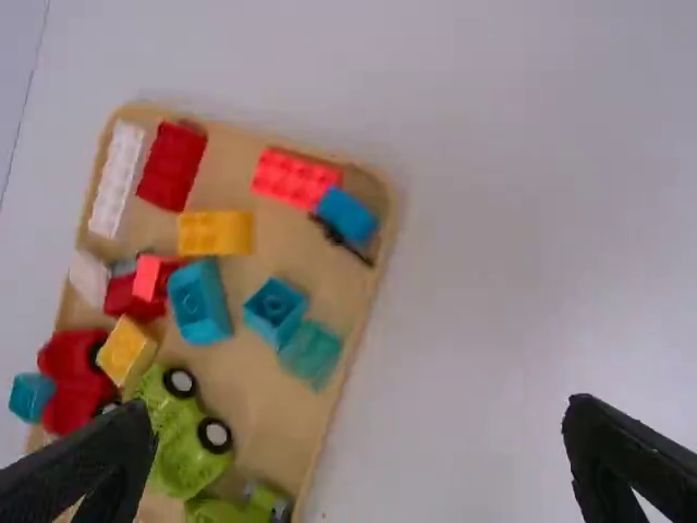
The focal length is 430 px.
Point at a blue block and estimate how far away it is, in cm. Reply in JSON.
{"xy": [194, 286], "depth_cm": 31.1}
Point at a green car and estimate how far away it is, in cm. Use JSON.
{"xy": [194, 449], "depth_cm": 30.4}
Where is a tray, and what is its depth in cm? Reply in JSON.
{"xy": [279, 420], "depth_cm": 31.1}
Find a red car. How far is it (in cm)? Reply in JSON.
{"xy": [85, 391], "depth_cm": 34.2}
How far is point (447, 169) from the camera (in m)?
0.273
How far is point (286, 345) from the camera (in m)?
0.291
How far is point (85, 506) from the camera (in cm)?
8.0
